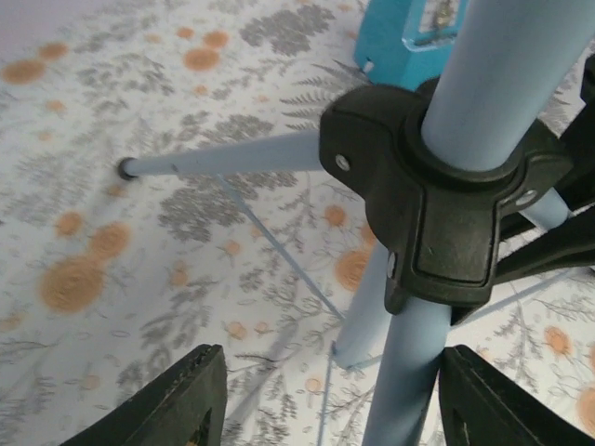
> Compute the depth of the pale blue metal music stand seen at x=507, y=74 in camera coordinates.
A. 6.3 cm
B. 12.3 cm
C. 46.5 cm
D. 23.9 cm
A. 6.3 cm
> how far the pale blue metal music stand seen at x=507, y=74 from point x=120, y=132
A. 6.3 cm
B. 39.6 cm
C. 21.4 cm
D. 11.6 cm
B. 39.6 cm
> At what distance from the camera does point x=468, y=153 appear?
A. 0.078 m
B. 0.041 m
A. 0.078 m
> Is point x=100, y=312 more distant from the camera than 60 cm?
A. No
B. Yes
A. No
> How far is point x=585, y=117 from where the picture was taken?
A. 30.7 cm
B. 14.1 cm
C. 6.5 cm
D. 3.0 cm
B. 14.1 cm
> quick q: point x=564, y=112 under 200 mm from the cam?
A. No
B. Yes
A. No
